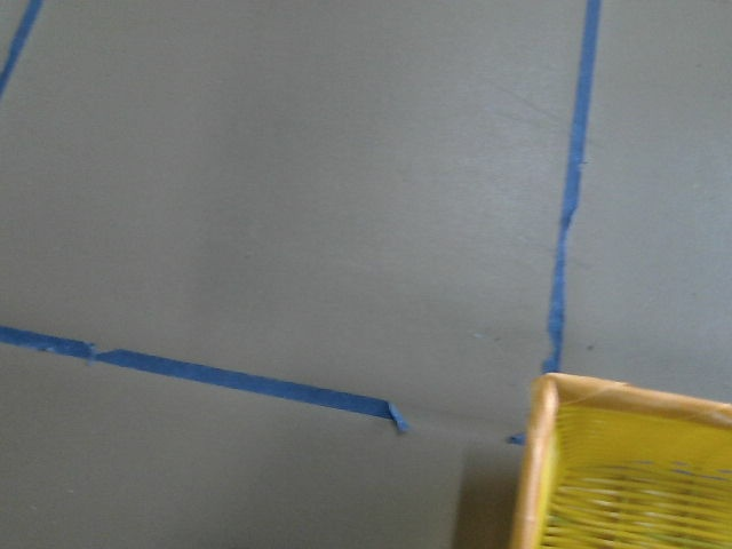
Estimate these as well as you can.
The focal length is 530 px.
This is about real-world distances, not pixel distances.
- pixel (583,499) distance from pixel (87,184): 35.7 centimetres
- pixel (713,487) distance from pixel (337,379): 21.3 centimetres
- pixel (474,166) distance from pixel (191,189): 18.7 centimetres
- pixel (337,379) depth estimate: 31.2 centimetres
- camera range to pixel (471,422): 30.5 centimetres
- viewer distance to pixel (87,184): 34.9 centimetres
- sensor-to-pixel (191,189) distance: 34.7 centimetres
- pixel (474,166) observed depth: 35.0 centimetres
